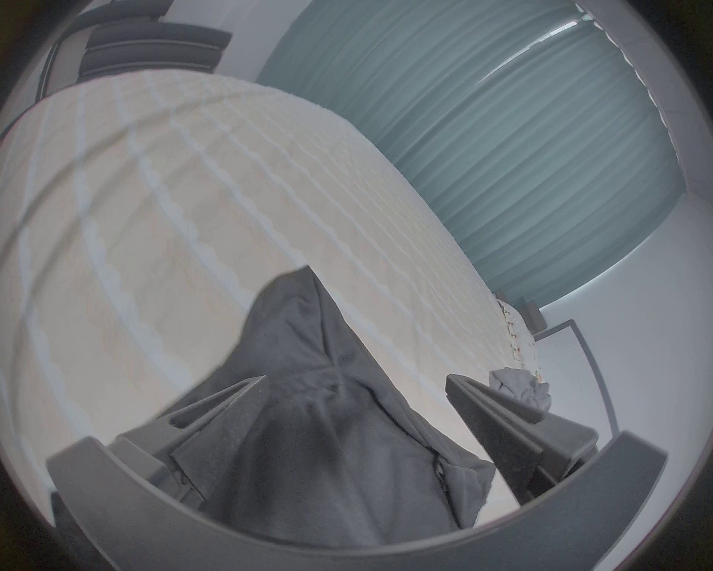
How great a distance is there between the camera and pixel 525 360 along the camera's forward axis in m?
0.719

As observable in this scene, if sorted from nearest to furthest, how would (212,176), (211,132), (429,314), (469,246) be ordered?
(212,176) < (211,132) < (429,314) < (469,246)

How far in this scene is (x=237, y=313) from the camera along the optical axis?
0.134 m

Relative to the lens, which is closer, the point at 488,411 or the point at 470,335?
the point at 488,411

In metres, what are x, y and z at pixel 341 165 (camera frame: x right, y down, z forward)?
(-0.035, -0.296, 0.431)

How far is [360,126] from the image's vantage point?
117.7 centimetres

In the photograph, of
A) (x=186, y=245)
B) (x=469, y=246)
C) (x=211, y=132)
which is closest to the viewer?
(x=186, y=245)

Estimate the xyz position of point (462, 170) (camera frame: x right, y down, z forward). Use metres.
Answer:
(0.721, -0.776, 1.078)

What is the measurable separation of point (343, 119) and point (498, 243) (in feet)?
4.357

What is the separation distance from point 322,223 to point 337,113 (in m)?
1.541

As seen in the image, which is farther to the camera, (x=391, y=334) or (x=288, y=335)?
(x=391, y=334)

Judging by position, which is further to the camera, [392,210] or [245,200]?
[392,210]

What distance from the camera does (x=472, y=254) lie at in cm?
132.4

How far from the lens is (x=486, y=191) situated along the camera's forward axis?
1075mm

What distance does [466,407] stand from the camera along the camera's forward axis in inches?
2.75

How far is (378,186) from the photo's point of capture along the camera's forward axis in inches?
20.97

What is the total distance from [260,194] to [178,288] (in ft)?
0.493

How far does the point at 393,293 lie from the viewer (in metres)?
0.293

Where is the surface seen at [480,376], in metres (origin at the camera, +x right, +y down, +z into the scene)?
(0.295, 0.216, 0.380)

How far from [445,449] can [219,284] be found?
305 mm

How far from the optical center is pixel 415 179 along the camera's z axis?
48.74 inches

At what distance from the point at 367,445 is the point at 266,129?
1.667ft

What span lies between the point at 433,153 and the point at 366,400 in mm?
1468
